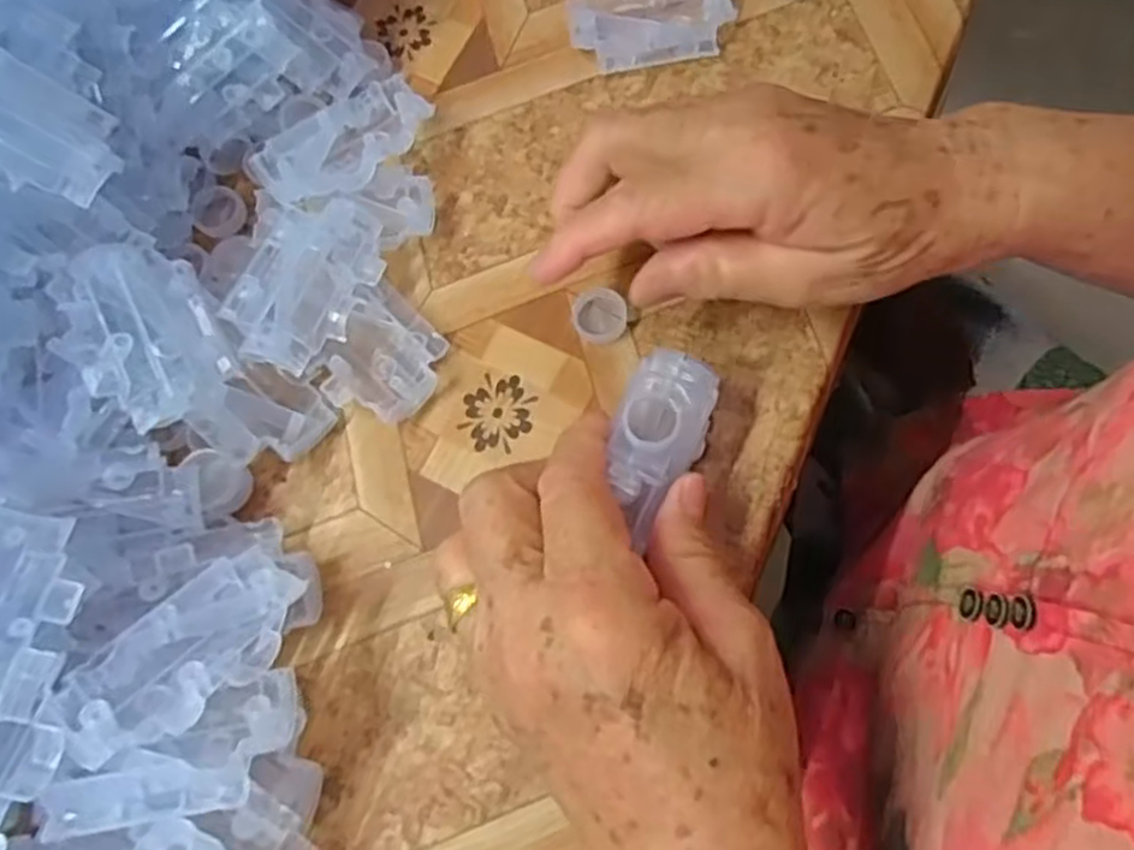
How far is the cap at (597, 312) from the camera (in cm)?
32.7
